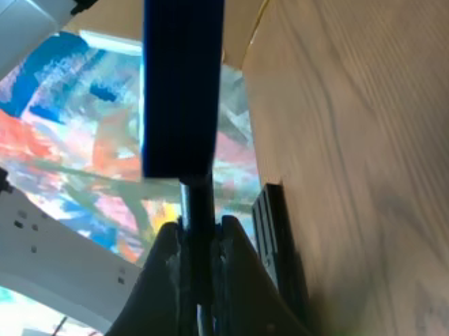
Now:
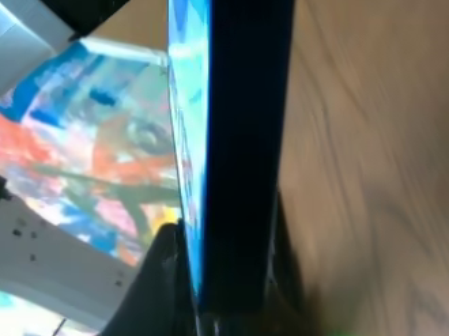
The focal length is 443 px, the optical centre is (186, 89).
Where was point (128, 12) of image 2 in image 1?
[129, 7]
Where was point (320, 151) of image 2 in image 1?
[325, 149]
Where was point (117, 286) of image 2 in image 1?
[119, 283]
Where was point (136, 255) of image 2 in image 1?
[137, 251]
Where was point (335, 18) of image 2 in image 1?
[341, 13]
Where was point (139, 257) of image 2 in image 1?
[141, 254]
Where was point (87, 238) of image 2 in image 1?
[88, 234]
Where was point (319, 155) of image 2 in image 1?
[323, 153]
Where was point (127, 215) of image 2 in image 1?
[127, 211]
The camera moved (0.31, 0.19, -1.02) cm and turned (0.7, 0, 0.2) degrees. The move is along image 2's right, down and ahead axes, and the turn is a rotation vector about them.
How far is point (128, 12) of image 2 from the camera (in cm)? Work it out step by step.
In image 1: (129, 7)
Lens distortion: small
Without the rotation = (129, 7) rotated by (-0.7, 0, -0.2) degrees = (129, 13)
Parallax in x = 129 - 128 = 1 px, too small to triangulate
Depth by eye ~ 84.8 cm
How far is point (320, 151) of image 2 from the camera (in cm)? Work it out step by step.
In image 1: (325, 149)
Lens distortion: small
Without the rotation = (325, 149) rotated by (-0.7, 0, -0.2) degrees = (325, 154)
Parallax in x = 325 - 320 = 5 px, too small to triangulate
Depth by eye ~ 51.1 cm
